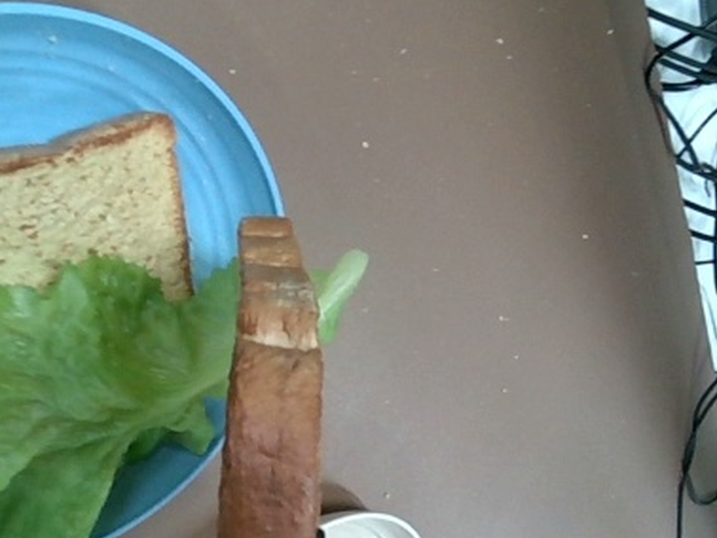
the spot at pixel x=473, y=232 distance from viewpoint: 43.9 cm
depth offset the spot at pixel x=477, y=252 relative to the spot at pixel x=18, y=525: 20.6 cm
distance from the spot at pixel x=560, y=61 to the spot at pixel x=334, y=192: 18.7 cm
